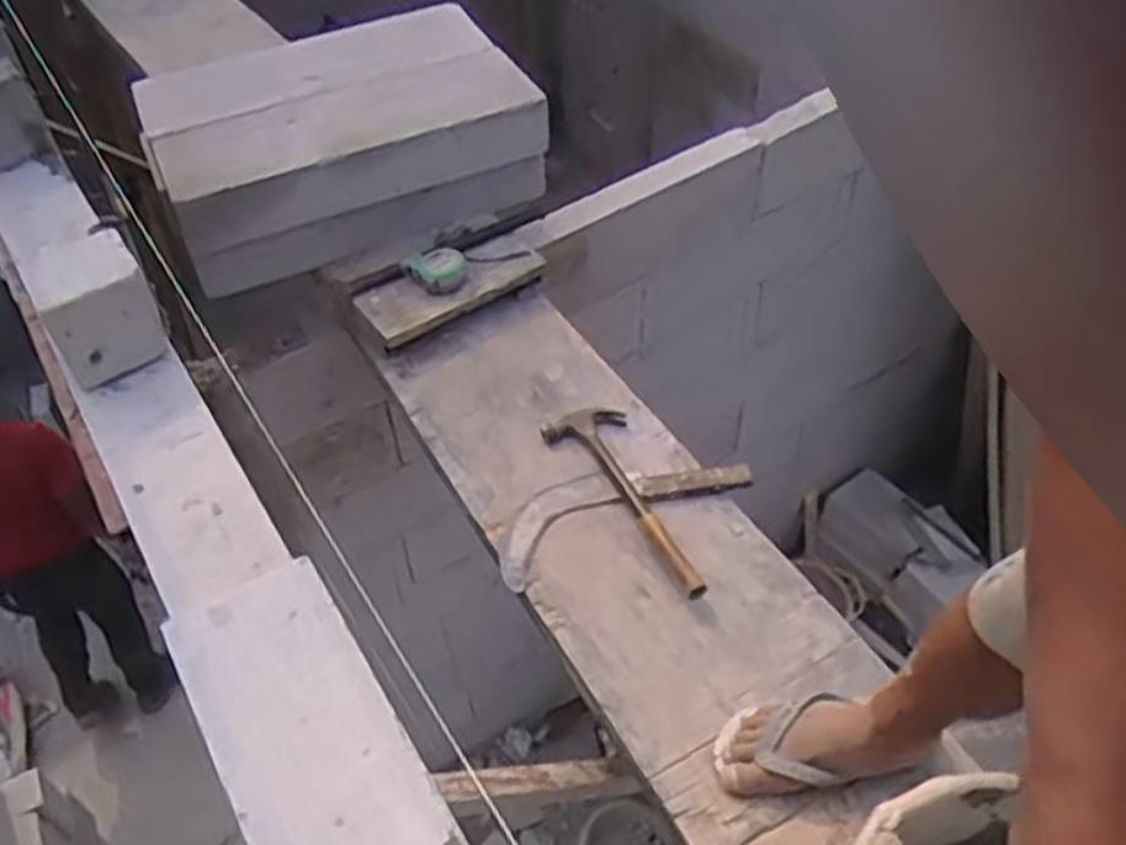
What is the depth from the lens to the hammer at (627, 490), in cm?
128.1
